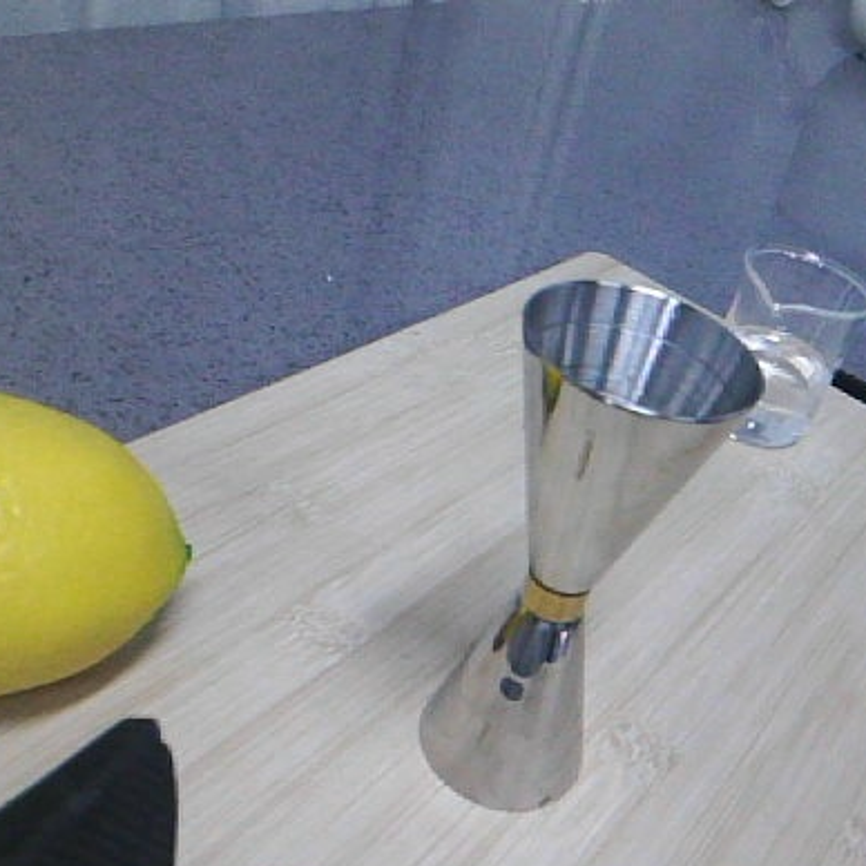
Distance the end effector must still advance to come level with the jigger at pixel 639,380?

12.0cm from the fingertips.

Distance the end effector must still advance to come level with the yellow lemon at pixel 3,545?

9.6cm from the fingertips.

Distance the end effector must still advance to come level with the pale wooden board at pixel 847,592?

22.5cm from the fingertips.

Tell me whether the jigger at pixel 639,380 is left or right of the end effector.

Right, judging by the image.

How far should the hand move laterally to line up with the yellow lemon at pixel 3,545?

It comes to 10.0cm left.

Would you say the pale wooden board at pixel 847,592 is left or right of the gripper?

Hmm, right.

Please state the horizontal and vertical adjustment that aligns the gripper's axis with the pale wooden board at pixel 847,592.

The gripper should go 10.2cm right and 8.4cm down.

